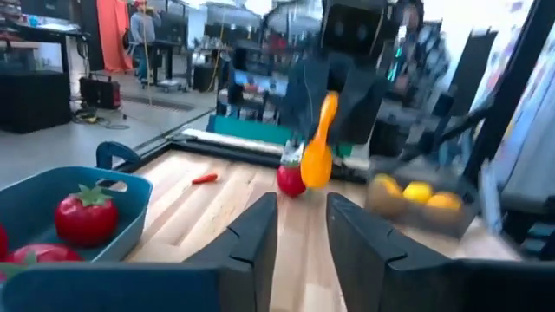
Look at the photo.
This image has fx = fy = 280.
1. Which of the image's two halves, left or right, should you print if you want the part of the blue basket near (x=29, y=198) in the print?
(A) right (B) left
(B)
2. Bucketing x into two bins where bin 0 is the left half, which does the part of the blue basket near (x=29, y=198) fall in, column 0 or column 1?
(A) column 0 (B) column 1
(A)
